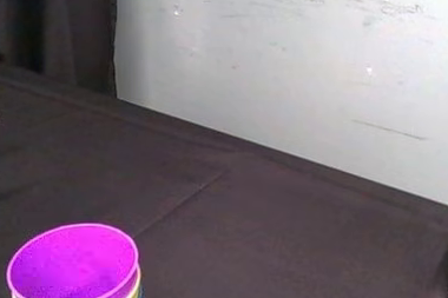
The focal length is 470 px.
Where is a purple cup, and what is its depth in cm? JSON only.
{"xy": [73, 271], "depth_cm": 26.7}
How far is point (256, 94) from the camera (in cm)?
87.9
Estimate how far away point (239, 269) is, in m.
0.391
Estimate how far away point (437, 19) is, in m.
0.646
